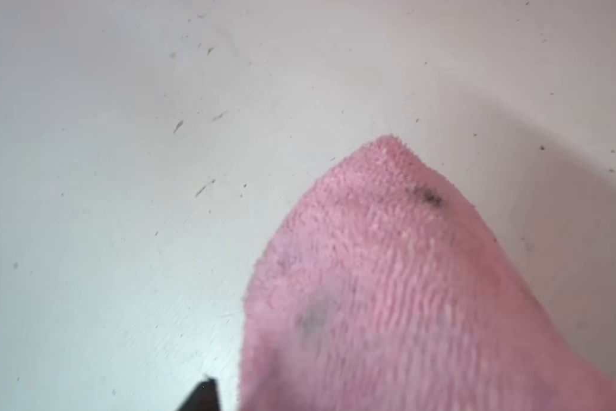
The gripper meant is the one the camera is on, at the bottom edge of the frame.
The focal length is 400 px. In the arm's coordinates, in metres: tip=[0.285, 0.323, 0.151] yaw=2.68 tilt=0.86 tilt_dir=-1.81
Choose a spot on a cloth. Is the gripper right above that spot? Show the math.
Cloth: pixel (391, 301)
Spot straight below the gripper: (390, 369)
Error right in the image ≈ 0.018 m
Error up in the image ≈ 0.020 m
Image right, in the arm's axes = (cos(yaw), sin(yaw)) = (cos(2.68), sin(2.68)) = (-0.895, 0.445)
Image up, in the arm's axes = (-sin(yaw), cos(yaw)) = (-0.445, -0.895)
Move = error right × image right + error up × image up = 0.018 × (-0.895, 0.445) + 0.020 × (-0.445, -0.895) = (-0.025, -0.010) m
Target = tip + move = (0.285, 0.323) + (-0.025, -0.010) = (0.260, 0.313) m
Length of the move = √((-0.025)² + (-0.010)²) = 0.027 m
Lined up (within 0.02 m)? 0.027 ≥ 0.02, so no
